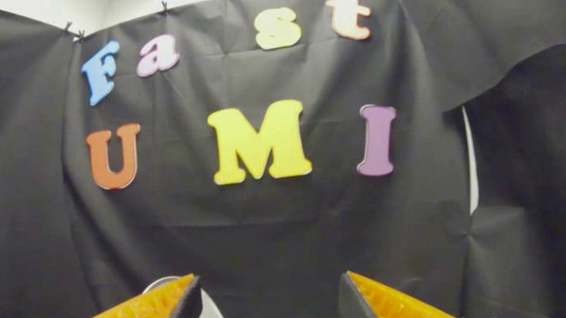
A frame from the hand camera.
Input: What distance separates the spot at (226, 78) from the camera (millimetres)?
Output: It's 1075 millimetres away.
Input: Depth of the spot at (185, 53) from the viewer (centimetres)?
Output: I'd estimate 110.2 centimetres.
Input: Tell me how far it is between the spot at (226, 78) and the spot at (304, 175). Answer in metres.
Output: Straight line: 0.549 metres.
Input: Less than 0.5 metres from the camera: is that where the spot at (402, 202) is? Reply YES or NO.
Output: NO.
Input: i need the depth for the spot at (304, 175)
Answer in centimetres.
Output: I'd say 106.9 centimetres.
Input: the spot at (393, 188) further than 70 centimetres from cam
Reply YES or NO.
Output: YES.
